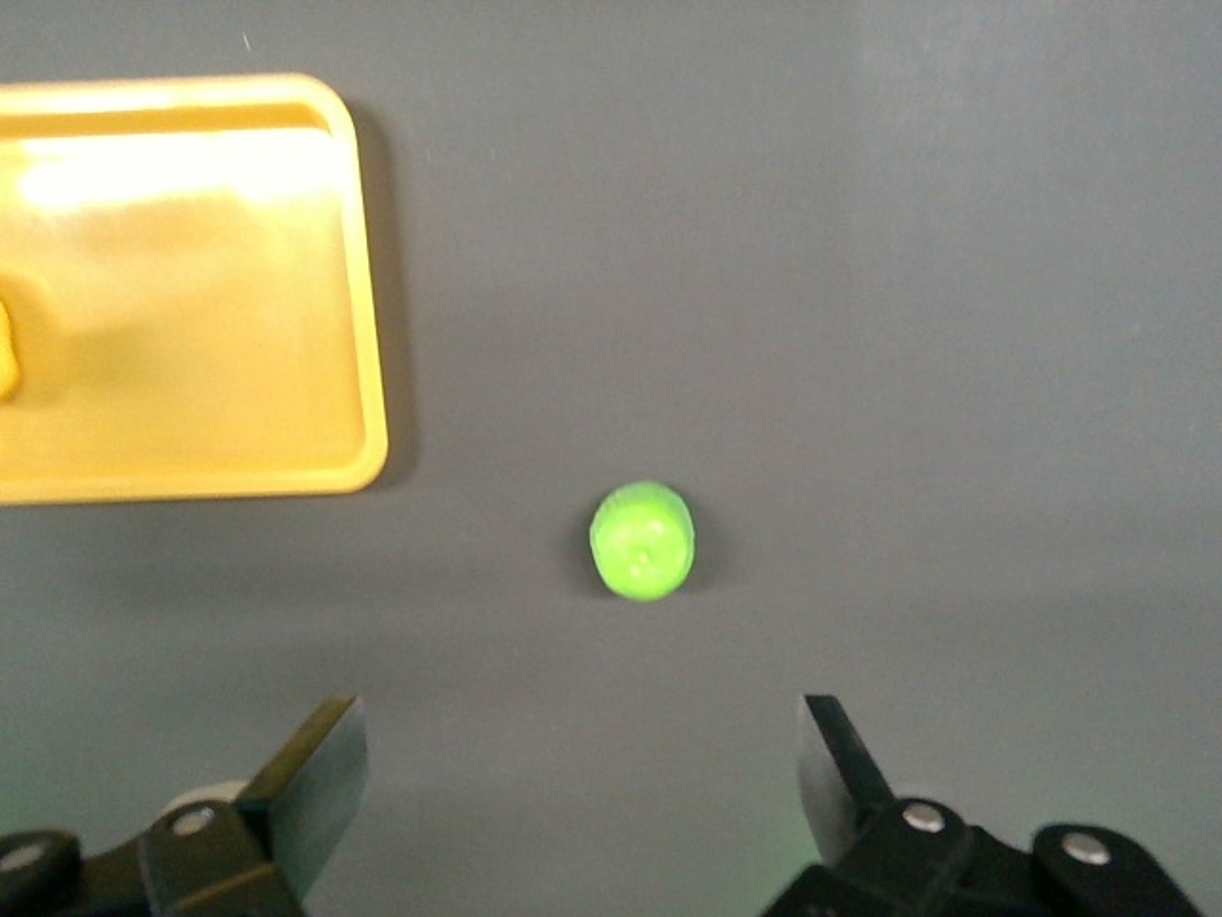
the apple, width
7.0 cm
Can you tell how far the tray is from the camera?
50.9 cm
